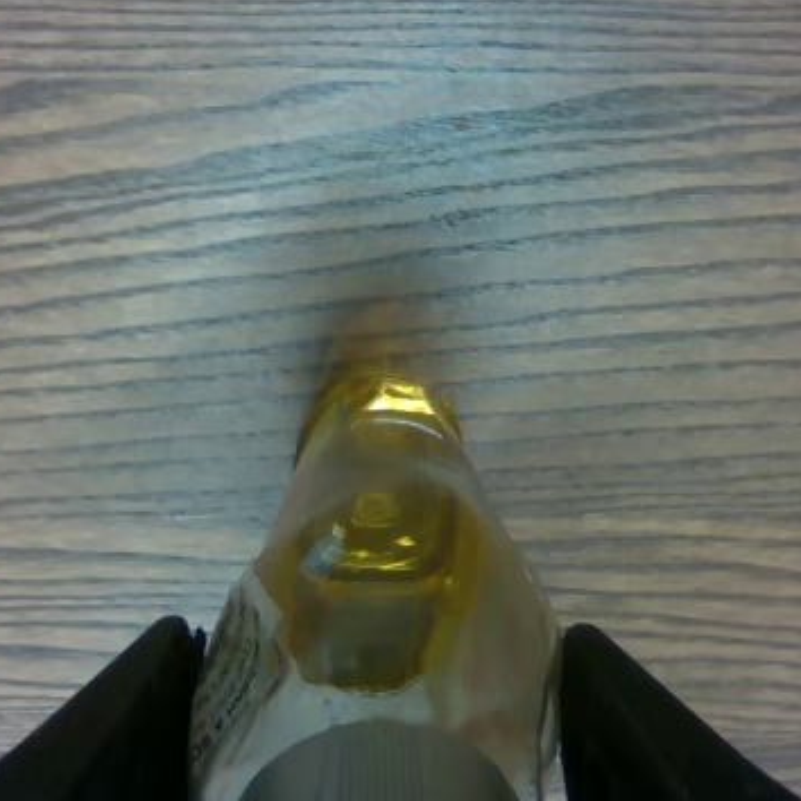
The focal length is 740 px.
To aim directly at the small yellow bottle at x=388, y=623, the end effector must shift, in its own camera frame, up.
From the end effector fingertips to the grey cap at x=372, y=759 it is 1.2 in.
Along the camera's viewing axis, the small yellow bottle at x=388, y=623 is 3.1 in out.
